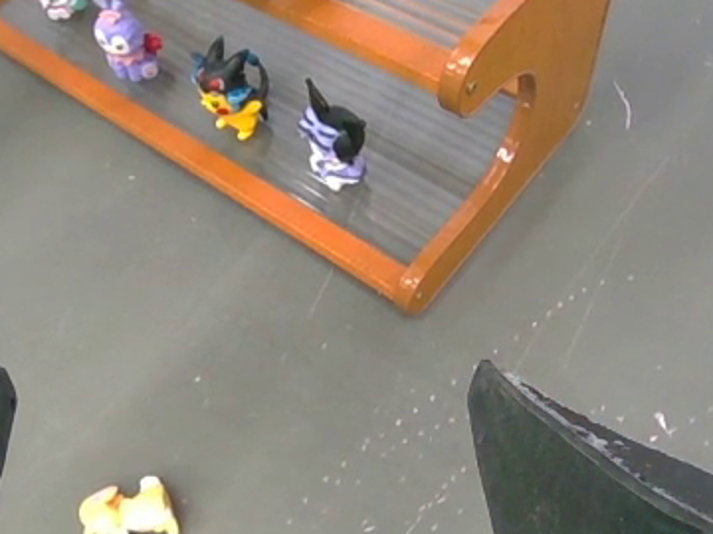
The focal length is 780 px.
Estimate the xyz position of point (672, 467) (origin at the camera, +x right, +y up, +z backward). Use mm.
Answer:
(39, -25, -103)

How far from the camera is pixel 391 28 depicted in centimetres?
37.1

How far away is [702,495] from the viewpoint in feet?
0.302

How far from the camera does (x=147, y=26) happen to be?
615mm

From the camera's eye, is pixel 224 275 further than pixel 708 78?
No

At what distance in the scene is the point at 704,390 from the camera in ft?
1.423

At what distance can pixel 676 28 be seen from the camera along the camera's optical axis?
56.7 centimetres

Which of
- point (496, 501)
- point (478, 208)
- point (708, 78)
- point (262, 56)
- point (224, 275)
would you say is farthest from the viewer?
point (262, 56)

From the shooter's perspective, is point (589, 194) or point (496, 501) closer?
point (496, 501)

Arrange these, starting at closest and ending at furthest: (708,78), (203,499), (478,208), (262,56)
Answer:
1. (203,499)
2. (478,208)
3. (708,78)
4. (262,56)

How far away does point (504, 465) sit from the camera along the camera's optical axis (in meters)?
0.134

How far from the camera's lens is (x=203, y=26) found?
1.993 ft

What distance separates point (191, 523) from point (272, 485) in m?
0.049

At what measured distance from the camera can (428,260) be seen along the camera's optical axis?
1.445ft

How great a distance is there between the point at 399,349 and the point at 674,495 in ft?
1.210

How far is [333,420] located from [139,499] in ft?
0.379

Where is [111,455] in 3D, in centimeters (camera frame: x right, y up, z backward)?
(-14.3, -11.1, -43.8)

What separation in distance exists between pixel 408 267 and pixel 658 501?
35.2 cm

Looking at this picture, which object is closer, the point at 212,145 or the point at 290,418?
the point at 290,418

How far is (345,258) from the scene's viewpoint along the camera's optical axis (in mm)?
466

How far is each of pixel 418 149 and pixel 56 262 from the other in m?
0.257

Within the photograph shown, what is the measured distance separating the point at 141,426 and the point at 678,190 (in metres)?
0.355

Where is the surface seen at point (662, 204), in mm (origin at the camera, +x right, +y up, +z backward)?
(183, 38, -495)
